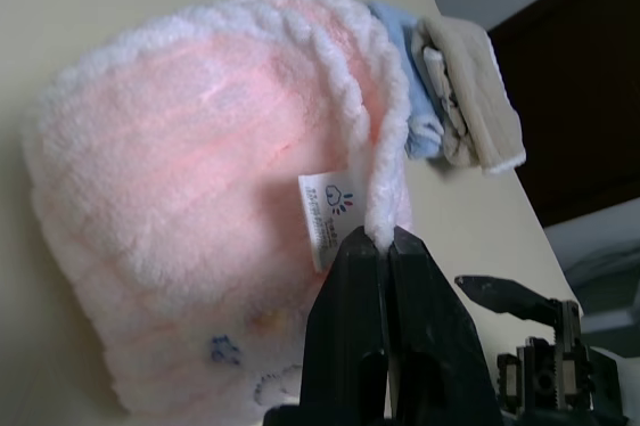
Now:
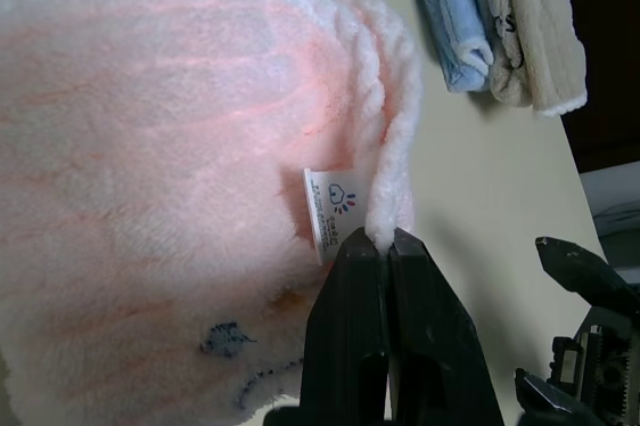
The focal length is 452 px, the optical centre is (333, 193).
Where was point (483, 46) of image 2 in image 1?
[433, 120]
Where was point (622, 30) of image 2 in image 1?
[571, 91]
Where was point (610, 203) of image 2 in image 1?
[588, 250]
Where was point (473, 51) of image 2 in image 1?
[425, 126]
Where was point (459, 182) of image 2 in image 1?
[426, 235]
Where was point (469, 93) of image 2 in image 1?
[428, 160]
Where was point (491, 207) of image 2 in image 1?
[458, 255]
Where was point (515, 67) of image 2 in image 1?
[461, 135]
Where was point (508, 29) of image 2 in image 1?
[452, 105]
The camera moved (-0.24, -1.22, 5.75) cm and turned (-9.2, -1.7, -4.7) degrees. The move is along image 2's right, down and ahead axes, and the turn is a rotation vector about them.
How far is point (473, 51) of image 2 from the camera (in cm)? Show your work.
Match in image 1: (425, 126)
Lens distortion: small
With the camera's turn undone = (425, 126) rotated by (9.2, 1.7, 4.7) degrees = (451, 58)
Shift in x = 451 - 473 = -22 px
Pixels from centre = 451 - 333 = 118 px
Depth = (focal length × move right - pixels from centre × move ahead) / shift = (452 × (-0.24) - 118 × 5.75) / (-22) = (-108.48 - 678.5) / (-22) = -786.98 / (-22) = 35.8 cm
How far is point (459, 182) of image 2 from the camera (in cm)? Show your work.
Match in image 1: (426, 235)
Lens distortion: small
With the camera's turn undone = (426, 235) rotated by (9.2, 1.7, 4.7) degrees = (439, 170)
Shift in x = 439 - 459 = -20 px
Pixels from centre = 439 - 333 = 106 px
Depth = (focal length × move right - pixels from centre × move ahead) / shift = (452 × (-0.24) - 106 × 5.75) / (-20) = (-108.48 - 609.5) / (-20) = -717.98 / (-20) = 35.9 cm
